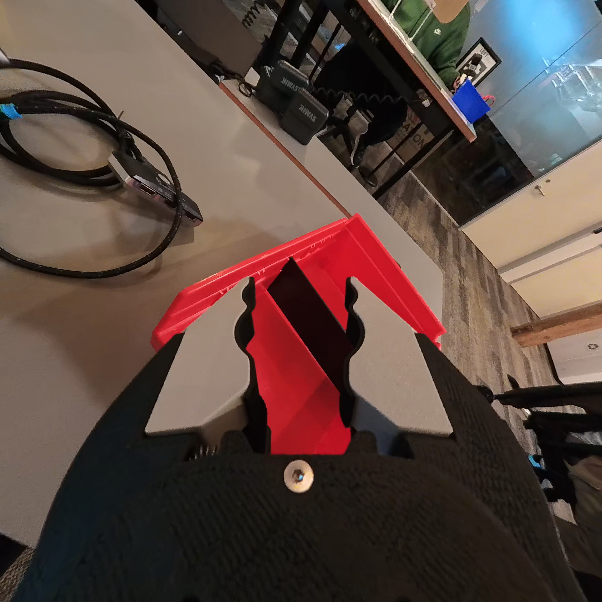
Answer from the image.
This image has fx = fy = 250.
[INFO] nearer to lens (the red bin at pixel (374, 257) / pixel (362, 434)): pixel (362, 434)
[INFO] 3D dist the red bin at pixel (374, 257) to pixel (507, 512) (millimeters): 342
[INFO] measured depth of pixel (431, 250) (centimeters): 270.9
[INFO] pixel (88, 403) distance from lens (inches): 7.8
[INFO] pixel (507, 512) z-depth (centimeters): 4.8
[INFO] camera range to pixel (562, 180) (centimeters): 295.5
